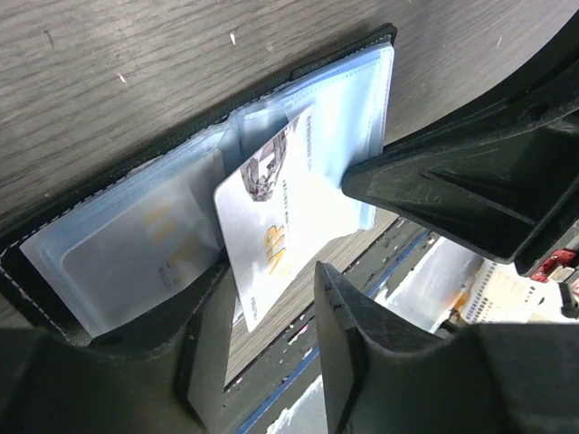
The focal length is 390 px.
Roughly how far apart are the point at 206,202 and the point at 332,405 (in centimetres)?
7.1

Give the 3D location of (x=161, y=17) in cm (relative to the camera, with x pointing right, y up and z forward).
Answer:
(-3.1, 4.8, 9.2)

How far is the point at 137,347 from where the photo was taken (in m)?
0.066

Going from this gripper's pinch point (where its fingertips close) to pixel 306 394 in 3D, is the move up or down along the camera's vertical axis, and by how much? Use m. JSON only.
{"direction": "down", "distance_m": 0.128}

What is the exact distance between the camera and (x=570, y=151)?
145 millimetres

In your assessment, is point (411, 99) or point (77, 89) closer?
point (77, 89)

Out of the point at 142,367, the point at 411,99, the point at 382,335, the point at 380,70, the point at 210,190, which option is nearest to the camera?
the point at 142,367

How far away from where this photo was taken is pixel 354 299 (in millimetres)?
100

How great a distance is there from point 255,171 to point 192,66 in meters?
0.038

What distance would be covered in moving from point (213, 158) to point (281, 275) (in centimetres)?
7.5

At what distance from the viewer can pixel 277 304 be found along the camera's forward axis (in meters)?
0.211

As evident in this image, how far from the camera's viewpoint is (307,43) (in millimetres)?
134

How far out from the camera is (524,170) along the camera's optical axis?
0.158 meters

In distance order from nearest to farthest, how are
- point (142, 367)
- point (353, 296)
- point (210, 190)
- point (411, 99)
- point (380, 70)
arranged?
point (142, 367) → point (353, 296) → point (210, 190) → point (380, 70) → point (411, 99)

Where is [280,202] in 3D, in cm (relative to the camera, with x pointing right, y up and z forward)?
(-0.3, 0.5, 14.9)

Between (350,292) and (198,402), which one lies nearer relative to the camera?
(198,402)

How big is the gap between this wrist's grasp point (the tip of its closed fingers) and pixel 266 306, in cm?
3.4

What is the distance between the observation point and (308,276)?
0.740ft

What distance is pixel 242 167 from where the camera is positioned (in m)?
0.121

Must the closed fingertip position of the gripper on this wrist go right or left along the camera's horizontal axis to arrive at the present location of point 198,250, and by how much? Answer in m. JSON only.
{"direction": "left", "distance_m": 0.024}

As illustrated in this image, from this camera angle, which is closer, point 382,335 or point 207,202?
point 382,335

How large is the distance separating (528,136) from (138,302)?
15.1 centimetres

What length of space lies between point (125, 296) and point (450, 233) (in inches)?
5.47

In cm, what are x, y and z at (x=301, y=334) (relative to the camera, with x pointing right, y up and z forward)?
(0.8, -7.8, 26.0)

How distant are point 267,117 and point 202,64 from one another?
0.028 metres

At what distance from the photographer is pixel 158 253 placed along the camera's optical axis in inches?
4.72

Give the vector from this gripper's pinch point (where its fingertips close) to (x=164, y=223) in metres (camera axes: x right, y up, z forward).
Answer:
(-0.030, 0.017, -0.032)
